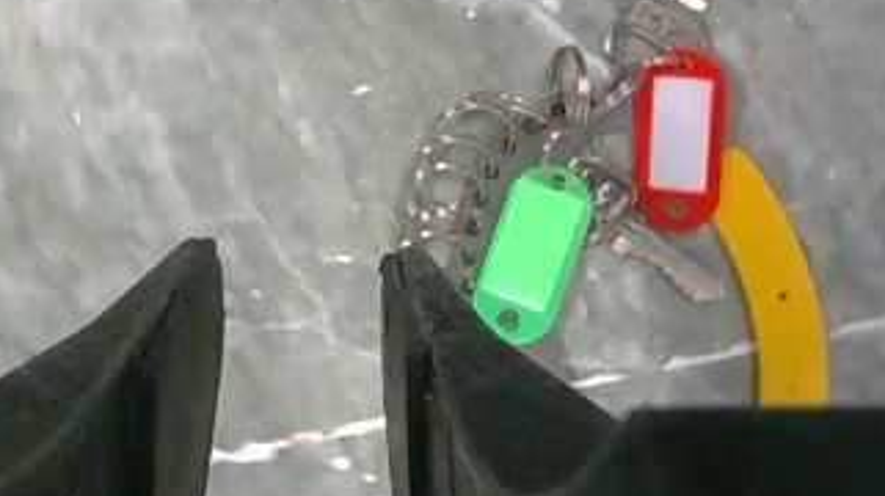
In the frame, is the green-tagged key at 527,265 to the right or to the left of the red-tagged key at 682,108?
left

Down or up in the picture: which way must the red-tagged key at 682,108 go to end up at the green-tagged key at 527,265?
down

